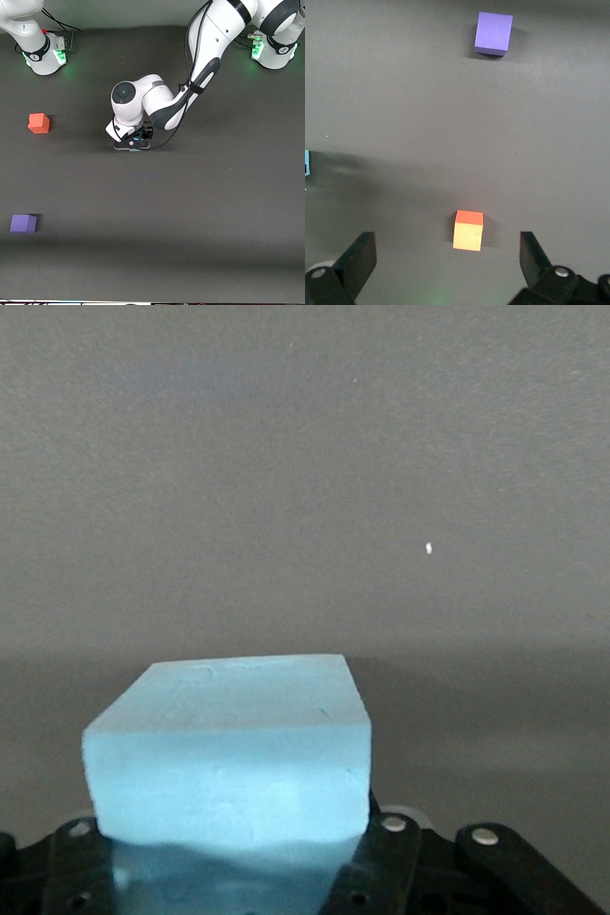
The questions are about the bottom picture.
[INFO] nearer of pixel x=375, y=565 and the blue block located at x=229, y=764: blue block located at x=229, y=764
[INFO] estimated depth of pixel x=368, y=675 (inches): 7
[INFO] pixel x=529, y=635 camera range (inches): 7
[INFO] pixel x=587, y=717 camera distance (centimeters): 18
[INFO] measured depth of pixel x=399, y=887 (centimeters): 9
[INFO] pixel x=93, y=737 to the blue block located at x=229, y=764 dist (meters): 0.03
